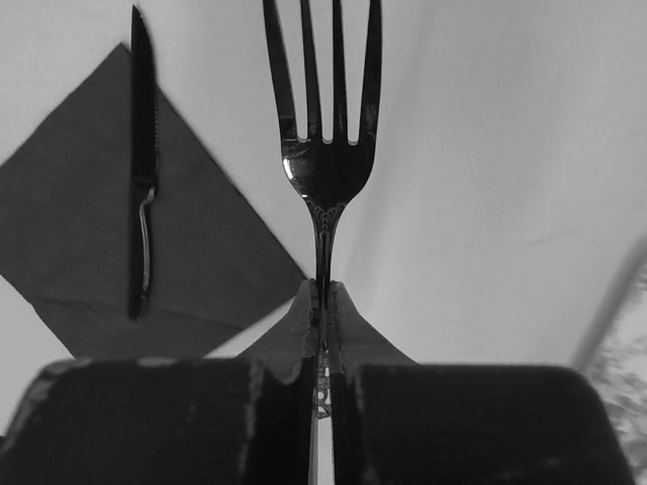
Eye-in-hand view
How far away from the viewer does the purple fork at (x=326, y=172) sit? Approximately 11.7 cm.
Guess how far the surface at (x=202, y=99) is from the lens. Approximately 25.5 cm.
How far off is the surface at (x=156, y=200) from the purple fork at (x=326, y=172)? Approximately 20.2 cm.
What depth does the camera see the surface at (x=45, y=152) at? Approximately 27.6 cm.
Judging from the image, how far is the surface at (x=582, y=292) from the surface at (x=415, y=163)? Approximately 14.8 cm.
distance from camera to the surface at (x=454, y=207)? Approximately 26.1 cm.
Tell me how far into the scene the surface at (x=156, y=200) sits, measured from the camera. Approximately 27.9 cm.
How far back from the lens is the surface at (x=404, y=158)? Approximately 25.5 cm.
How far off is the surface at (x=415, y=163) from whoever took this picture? Approximately 25.5 cm.
